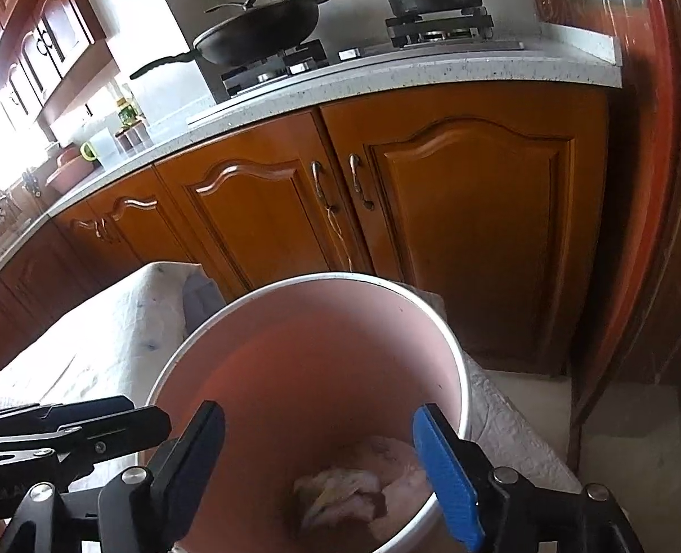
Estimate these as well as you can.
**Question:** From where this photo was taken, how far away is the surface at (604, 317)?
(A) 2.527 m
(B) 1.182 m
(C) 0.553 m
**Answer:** (C)

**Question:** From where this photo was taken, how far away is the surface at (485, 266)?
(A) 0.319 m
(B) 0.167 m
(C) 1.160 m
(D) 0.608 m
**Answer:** (D)

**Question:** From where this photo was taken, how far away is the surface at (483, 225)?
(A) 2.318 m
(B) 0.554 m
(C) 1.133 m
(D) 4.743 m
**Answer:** (B)

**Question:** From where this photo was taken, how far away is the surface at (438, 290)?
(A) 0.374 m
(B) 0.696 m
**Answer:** (B)

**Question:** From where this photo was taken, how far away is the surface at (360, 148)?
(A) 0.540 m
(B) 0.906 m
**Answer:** (A)

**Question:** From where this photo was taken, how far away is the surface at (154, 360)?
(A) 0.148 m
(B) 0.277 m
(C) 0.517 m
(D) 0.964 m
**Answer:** (B)

